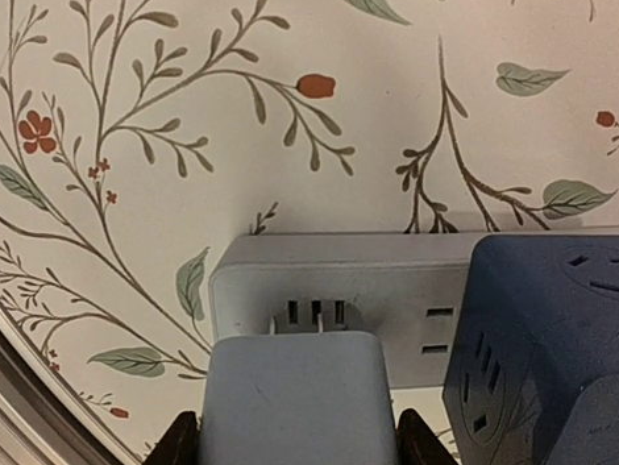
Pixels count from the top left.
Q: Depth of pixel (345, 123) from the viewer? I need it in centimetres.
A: about 13.1 centimetres
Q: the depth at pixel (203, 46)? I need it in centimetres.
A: about 12.3 centimetres
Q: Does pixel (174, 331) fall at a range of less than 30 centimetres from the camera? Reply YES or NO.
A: YES
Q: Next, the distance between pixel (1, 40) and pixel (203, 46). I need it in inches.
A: about 3.0 inches
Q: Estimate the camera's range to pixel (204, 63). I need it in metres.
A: about 0.125 metres
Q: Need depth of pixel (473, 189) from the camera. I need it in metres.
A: about 0.138 metres
